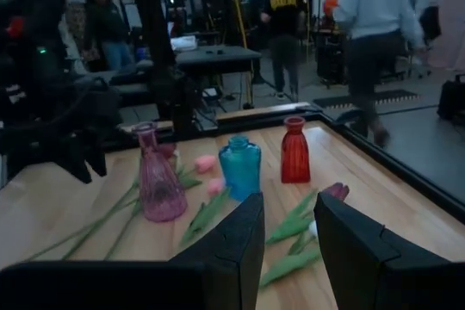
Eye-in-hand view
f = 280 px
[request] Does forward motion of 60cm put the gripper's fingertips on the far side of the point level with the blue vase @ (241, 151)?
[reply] yes
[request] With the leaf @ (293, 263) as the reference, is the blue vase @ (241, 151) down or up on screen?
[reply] up
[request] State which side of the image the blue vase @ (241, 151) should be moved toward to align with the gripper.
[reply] right
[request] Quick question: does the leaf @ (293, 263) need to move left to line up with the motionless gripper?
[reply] yes
